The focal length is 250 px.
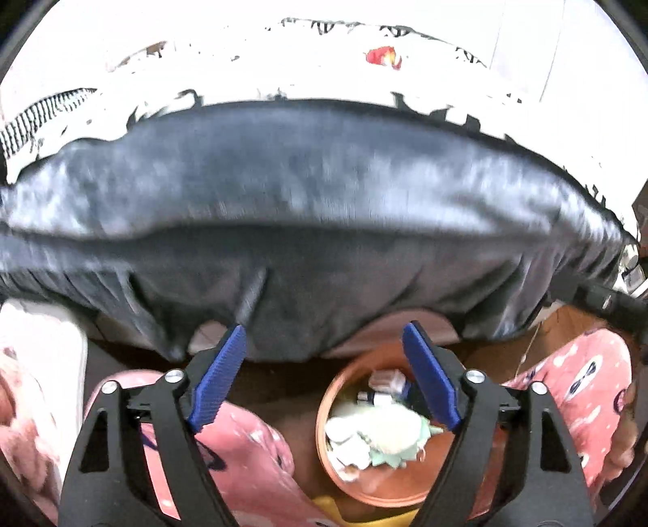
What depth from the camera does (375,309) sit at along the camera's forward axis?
235 millimetres

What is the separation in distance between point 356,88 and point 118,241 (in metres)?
0.228

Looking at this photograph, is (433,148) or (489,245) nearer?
(433,148)

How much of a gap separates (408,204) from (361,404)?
38.0 centimetres

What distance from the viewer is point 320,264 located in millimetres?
161

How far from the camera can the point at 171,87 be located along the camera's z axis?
211 millimetres

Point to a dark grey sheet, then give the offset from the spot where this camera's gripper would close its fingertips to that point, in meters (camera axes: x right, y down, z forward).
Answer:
[316, 195], offset (-0.005, -0.071, 0.001)

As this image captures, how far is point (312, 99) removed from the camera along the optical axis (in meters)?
0.141

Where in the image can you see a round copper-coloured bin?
(344, 478)

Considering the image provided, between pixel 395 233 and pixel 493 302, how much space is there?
6.64 inches

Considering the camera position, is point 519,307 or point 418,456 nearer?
point 519,307

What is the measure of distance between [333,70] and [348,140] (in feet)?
0.656

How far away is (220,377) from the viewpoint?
8.0 cm

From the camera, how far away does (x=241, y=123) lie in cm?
13.4

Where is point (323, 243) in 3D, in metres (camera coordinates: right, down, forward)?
(-0.002, -0.012, 0.148)

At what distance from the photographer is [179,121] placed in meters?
0.137

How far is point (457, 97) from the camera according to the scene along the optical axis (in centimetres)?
21.2

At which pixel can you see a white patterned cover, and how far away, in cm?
[284,61], 29.0 cm

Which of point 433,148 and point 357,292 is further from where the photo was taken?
point 357,292

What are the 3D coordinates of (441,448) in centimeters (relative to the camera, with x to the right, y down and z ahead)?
(19.1, 30.8, 29.5)
